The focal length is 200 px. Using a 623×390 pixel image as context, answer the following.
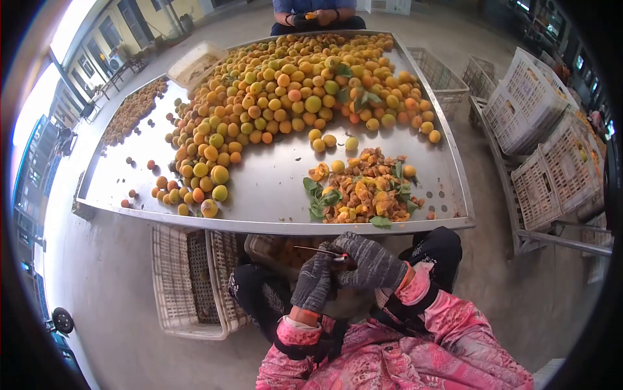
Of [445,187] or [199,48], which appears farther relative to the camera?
[199,48]

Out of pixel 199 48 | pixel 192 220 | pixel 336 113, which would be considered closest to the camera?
pixel 192 220

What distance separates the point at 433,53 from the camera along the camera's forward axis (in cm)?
124.9

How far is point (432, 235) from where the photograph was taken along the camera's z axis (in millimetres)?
366

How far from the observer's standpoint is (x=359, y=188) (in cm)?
44.1

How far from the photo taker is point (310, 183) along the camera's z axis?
1.645 feet

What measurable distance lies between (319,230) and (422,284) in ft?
0.757

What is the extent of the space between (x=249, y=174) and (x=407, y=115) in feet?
1.688

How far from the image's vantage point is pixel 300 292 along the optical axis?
11.31 inches

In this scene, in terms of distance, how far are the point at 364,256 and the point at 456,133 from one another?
41.93 inches

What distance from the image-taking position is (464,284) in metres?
0.649

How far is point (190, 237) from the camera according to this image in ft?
2.803

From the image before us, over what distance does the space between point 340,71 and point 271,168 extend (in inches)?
14.22

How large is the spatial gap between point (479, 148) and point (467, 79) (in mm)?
691

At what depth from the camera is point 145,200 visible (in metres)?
0.548

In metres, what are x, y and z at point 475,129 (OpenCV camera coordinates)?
(0.975, -0.340, 0.886)

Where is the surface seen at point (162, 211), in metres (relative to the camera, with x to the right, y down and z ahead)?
(-0.521, 0.088, 0.527)

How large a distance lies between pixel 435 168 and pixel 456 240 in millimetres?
240

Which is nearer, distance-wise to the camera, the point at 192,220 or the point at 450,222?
the point at 450,222

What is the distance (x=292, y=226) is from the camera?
413 mm

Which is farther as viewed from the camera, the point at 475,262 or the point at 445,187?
the point at 475,262

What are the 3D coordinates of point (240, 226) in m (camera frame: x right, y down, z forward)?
(-0.175, 0.095, 0.434)

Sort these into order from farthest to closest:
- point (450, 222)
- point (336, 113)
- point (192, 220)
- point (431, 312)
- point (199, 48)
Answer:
point (199, 48), point (336, 113), point (192, 220), point (450, 222), point (431, 312)
